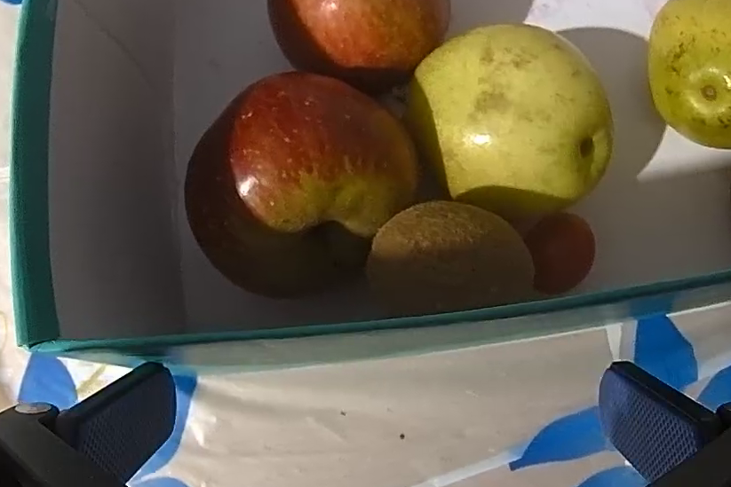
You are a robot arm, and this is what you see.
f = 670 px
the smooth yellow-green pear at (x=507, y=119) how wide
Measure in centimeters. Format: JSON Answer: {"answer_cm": 5.6}
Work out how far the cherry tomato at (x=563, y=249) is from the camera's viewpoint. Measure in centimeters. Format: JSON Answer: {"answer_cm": 21.0}
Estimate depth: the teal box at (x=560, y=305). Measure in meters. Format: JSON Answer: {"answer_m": 0.121}
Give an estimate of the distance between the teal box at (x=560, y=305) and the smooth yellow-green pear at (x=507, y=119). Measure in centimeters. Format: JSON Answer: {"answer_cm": 7.7}
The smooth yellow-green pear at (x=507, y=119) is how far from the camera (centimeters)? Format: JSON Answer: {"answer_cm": 18.5}
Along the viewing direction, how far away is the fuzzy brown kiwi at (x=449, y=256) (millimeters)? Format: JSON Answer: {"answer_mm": 167}
